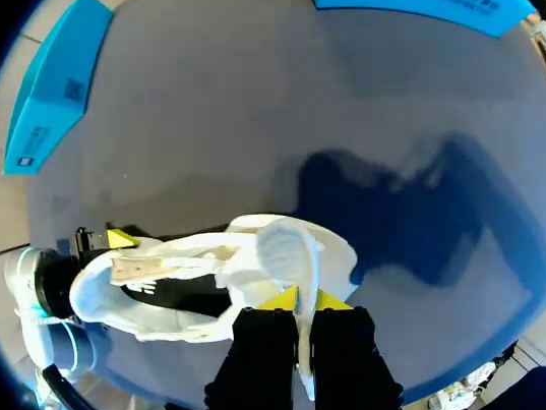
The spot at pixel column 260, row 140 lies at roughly 204mm from the camera.
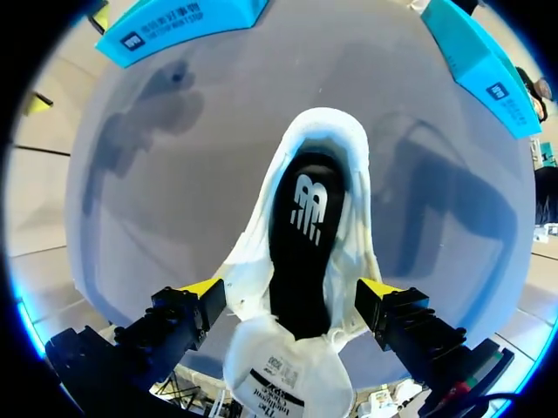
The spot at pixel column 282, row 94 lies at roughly 194mm from the camera.
